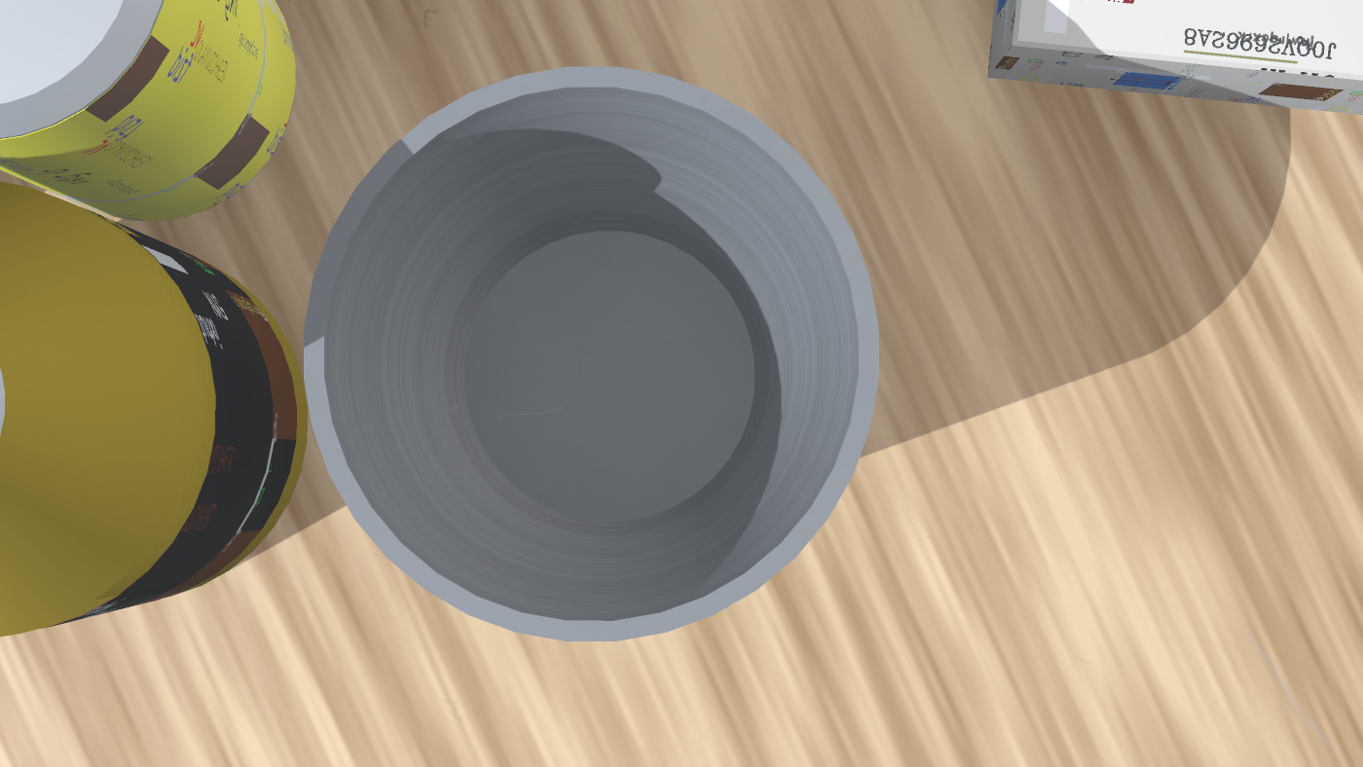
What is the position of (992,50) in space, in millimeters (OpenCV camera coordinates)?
(56, -60, 510)

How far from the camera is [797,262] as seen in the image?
0.442 m

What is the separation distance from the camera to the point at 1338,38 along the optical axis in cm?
47.5

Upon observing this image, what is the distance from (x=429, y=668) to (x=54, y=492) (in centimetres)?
14.7

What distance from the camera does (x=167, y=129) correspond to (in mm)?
431

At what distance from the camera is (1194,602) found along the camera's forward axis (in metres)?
0.513

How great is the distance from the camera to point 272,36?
48.2 cm

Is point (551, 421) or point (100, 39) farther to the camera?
point (551, 421)

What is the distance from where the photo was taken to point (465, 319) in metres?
0.503

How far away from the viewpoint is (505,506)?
487 millimetres

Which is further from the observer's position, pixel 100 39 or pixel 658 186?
pixel 658 186

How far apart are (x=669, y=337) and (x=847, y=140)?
4.9 cm

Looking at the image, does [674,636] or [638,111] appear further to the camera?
[674,636]

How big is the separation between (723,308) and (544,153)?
7.3cm

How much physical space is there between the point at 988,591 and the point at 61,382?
201 mm

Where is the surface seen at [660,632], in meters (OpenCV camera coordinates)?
(-0.003, 0.036, 0.408)

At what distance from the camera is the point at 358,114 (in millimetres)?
516
